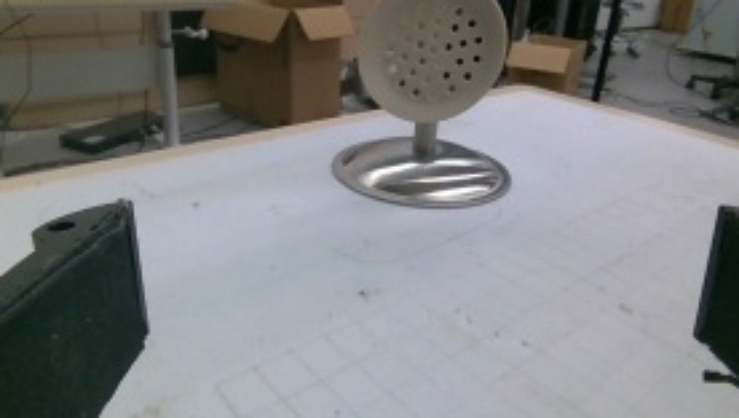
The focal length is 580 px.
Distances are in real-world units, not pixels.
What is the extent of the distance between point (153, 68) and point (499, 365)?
1938mm

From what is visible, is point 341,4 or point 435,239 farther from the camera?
point 341,4

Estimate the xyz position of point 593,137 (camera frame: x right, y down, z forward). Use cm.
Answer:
(23.4, -7.5, 61.0)

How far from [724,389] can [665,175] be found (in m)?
0.291

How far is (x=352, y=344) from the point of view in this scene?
11.19 inches

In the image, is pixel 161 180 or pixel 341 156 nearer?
pixel 161 180

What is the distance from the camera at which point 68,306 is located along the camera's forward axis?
0.066m

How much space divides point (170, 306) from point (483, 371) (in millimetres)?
162

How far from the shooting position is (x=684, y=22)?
5043mm

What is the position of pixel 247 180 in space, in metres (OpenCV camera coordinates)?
(-0.096, -0.022, 0.456)

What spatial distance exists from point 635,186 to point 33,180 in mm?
482

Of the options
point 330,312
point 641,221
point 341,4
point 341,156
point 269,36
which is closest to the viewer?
point 330,312

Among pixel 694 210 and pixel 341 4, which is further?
pixel 341 4

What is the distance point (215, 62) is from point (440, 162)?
7.990 feet

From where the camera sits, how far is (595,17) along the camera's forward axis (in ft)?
12.142

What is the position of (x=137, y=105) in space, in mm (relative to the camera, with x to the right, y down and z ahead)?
(-1003, -448, 2491)

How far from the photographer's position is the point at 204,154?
50.3 cm

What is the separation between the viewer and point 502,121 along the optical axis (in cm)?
63.8

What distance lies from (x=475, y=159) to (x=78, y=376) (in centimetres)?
46.3

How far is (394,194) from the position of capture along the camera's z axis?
43.7 centimetres

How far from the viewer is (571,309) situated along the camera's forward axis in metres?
0.322

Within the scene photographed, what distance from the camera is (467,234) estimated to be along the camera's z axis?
1.294ft

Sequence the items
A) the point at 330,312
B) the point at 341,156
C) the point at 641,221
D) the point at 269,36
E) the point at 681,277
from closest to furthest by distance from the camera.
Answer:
the point at 330,312, the point at 681,277, the point at 641,221, the point at 341,156, the point at 269,36
